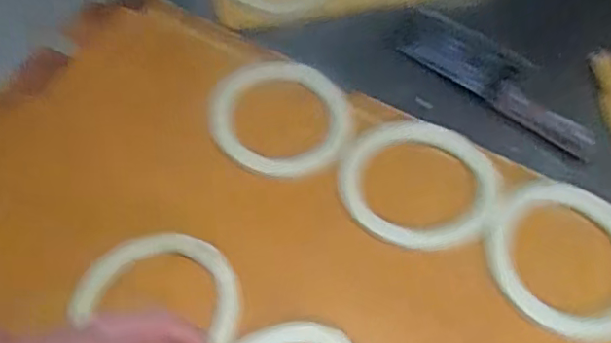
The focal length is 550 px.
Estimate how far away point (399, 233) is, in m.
0.564
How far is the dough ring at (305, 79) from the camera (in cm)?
60.4
